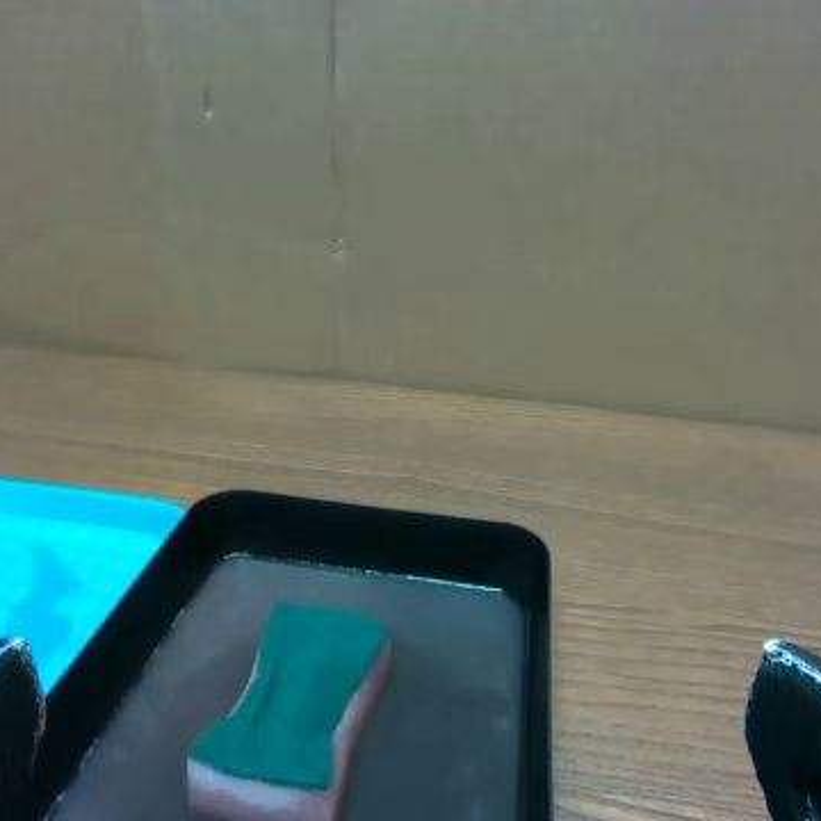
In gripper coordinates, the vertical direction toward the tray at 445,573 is down.
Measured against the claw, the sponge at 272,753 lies left.
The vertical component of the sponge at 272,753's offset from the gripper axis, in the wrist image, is 5.9 inches down.
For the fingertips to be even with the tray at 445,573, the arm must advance 9.9 inches.
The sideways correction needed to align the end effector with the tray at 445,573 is 1.1 inches right.
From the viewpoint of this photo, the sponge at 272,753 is 10.4 inches away.
